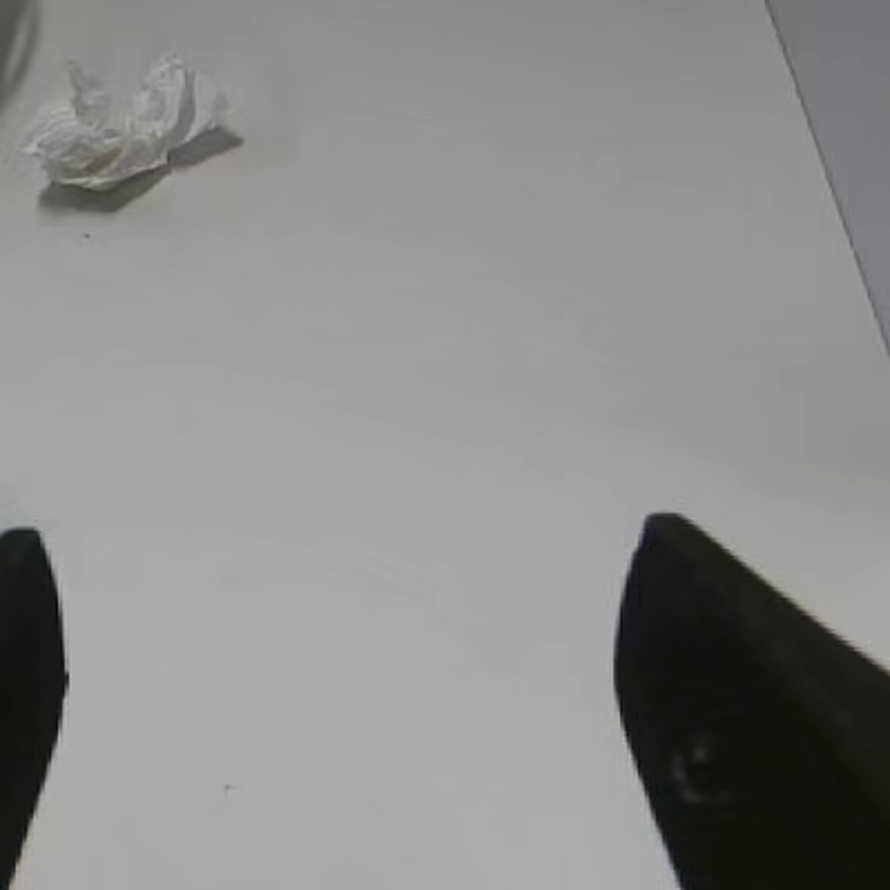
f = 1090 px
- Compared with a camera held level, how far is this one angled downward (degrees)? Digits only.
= 53
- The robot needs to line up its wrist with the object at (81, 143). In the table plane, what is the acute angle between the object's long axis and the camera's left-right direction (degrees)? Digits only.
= 52
